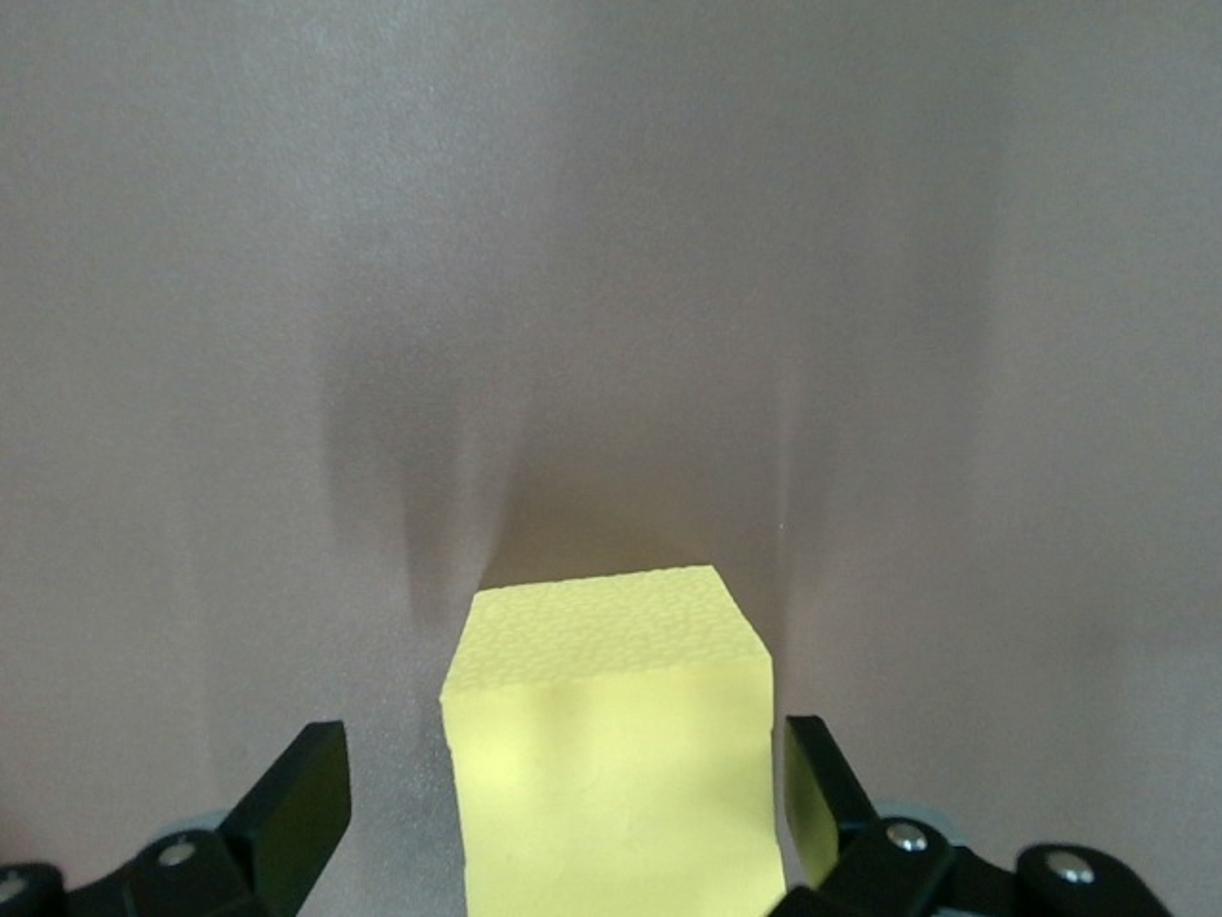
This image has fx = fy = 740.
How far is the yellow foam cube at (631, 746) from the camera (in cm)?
12.9
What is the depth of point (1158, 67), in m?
0.177
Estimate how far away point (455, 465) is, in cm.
18.1
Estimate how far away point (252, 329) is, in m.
0.172
